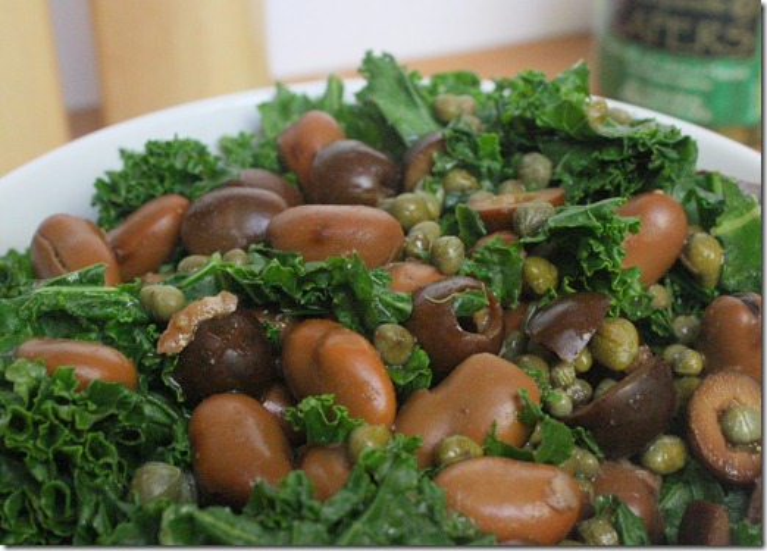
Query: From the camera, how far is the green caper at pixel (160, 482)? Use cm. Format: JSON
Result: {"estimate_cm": 24.5}
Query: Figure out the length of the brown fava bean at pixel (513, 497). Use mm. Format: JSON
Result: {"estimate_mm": 22}
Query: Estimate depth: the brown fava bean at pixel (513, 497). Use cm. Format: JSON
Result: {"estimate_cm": 23.3}
